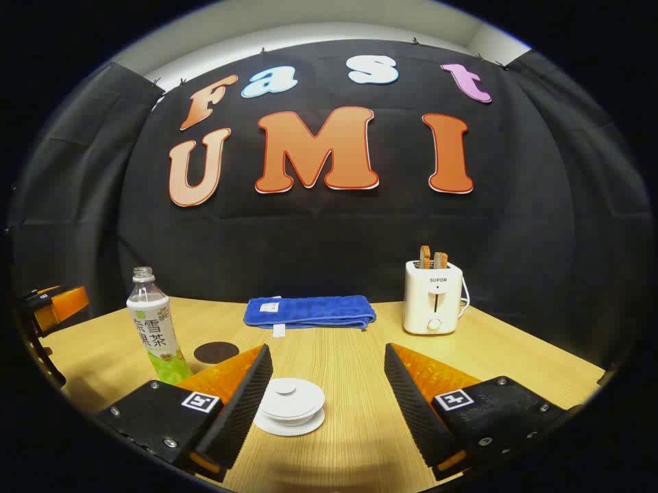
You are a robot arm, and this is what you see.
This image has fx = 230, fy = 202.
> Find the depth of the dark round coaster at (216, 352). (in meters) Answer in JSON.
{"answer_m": 0.366}
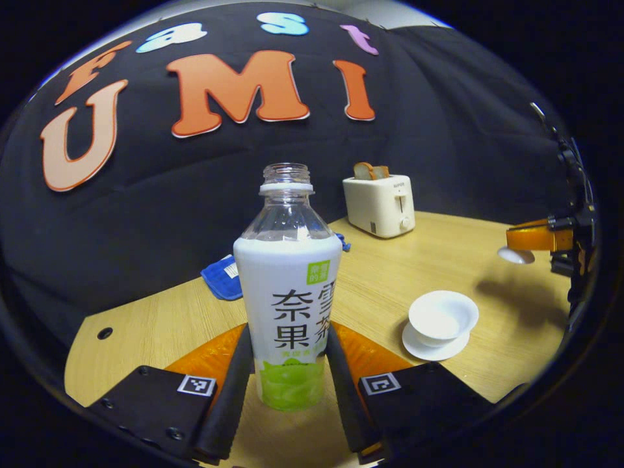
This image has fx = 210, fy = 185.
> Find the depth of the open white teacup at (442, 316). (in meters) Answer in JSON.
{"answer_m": 0.169}
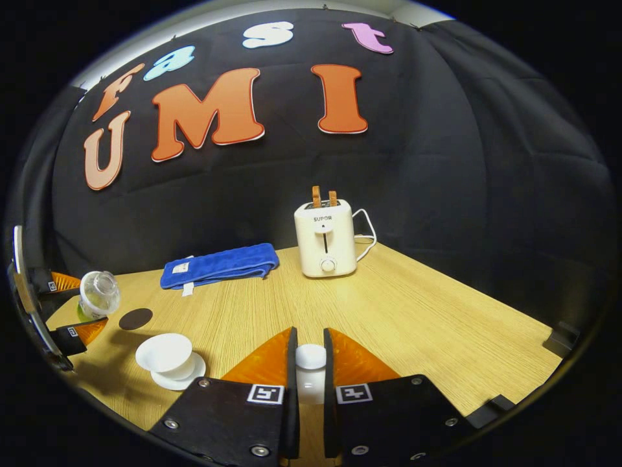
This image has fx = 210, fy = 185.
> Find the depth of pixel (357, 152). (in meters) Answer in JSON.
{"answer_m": 0.640}
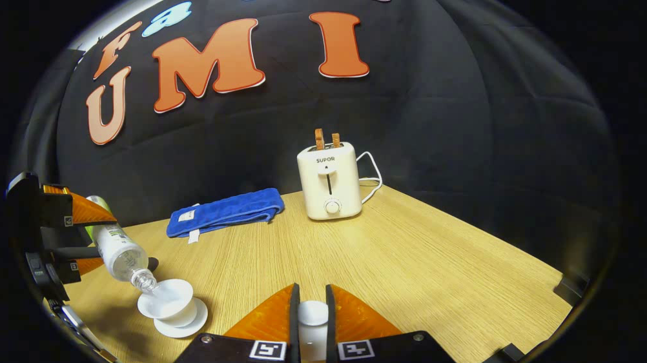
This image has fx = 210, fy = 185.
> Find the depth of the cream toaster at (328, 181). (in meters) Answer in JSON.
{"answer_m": 0.436}
